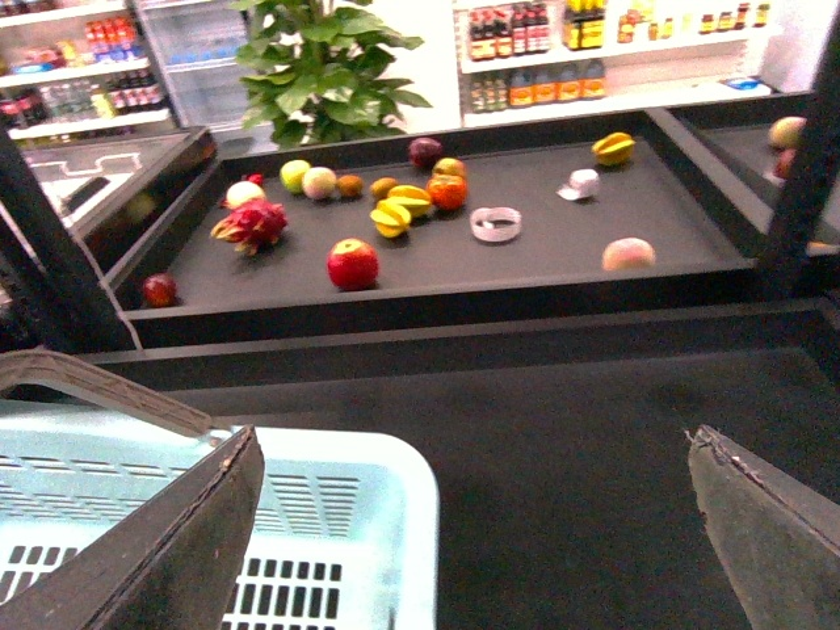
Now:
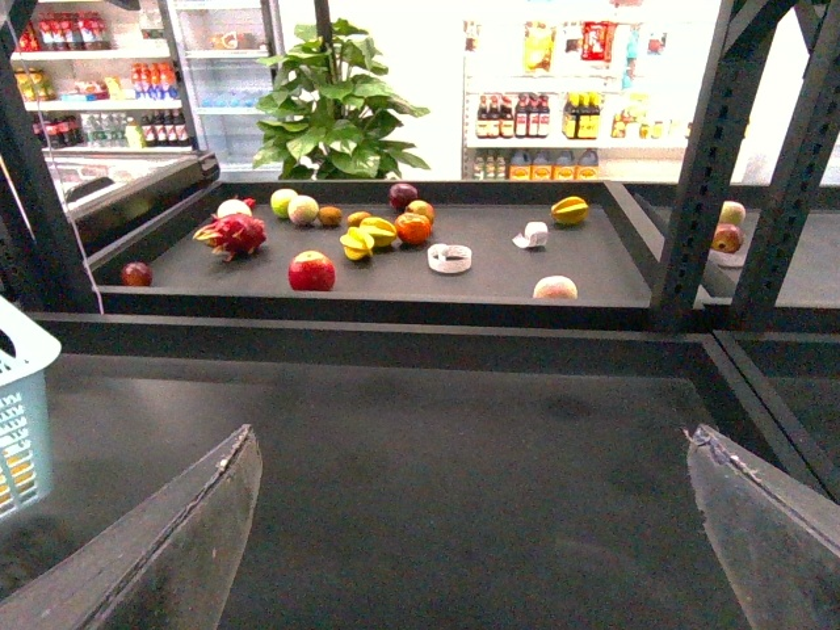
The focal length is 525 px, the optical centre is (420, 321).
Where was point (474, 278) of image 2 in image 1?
[529, 246]
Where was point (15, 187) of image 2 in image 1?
[16, 224]
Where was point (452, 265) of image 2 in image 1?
[500, 233]
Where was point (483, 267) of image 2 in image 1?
[534, 229]
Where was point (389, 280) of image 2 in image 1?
[435, 259]
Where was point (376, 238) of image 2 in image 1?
[410, 209]
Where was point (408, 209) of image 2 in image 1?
[438, 170]
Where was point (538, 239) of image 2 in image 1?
[588, 189]
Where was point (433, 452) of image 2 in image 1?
[545, 473]
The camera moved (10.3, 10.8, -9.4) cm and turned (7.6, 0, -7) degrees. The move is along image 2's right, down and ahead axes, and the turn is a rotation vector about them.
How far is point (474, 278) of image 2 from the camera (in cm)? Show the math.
In image 1: (529, 246)
Lens distortion: small
With the camera's turn undone = (529, 246) rotated by (-7.6, 0, 7) degrees = (532, 330)
Parallax in x = 532 - 474 = 58 px
Pixels from centre = 532 - 420 = 112 px
Depth = (focal length * move right - pixels from centre * move ahead) / parallax = (525 * 10.3 - 112 * (-9.4)) / 58 = (5407.5 - (-1052.8)) / 58 = 6460.3 / 58 = 111.4 cm
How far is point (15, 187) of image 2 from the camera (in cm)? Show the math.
In image 1: (16, 224)
Lens distortion: small
With the camera's turn undone = (16, 224) rotated by (-7.6, 0, 7) degrees = (35, 247)
Parallax in y = 247 - 187 = 60 px
Pixels from centre = 247 - 321 = -74 px
Depth = (focal length * move down - pixels from centre * move ahead) / parallax = (525 * 10.8 - (-74) * (-9.4)) / 60 = (5670 - 695.6) / 60 = 4974.4 / 60 = 82.9 cm
